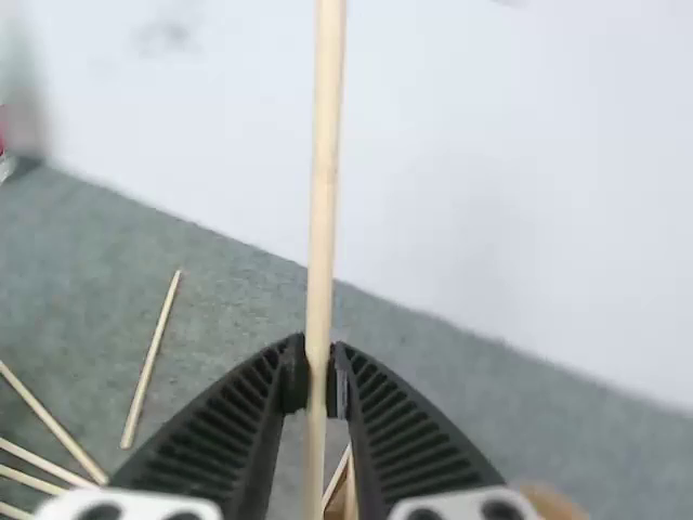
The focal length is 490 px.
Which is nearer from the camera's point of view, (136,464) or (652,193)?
(136,464)

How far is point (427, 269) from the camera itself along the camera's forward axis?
21.84 inches

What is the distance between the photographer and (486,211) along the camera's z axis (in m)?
0.489

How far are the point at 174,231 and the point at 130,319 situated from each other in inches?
5.03

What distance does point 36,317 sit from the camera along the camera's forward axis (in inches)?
17.08

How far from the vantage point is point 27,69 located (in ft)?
1.770

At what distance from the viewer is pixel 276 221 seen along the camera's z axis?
0.582 metres

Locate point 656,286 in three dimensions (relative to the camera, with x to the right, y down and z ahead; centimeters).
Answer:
(30.1, 2.5, 49.0)

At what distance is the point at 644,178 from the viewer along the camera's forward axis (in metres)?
0.423

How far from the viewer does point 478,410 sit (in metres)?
0.486

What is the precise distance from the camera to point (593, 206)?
45.3 cm

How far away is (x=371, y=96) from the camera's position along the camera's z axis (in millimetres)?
450

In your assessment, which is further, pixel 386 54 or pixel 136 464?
pixel 386 54

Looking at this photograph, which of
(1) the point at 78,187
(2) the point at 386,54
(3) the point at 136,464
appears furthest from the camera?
(1) the point at 78,187

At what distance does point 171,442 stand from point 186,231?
1.642 ft

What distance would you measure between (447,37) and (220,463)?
1.306ft

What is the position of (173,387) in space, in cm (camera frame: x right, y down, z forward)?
(-15.9, 11.1, 43.1)

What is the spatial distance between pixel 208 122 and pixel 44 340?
0.867 ft

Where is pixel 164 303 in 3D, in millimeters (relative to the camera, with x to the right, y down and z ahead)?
(-187, 42, 481)

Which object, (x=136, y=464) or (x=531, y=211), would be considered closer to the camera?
(x=136, y=464)

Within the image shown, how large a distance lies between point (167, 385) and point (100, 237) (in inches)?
7.52

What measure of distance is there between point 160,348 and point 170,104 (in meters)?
0.258

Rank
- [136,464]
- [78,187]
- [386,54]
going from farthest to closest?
1. [78,187]
2. [386,54]
3. [136,464]
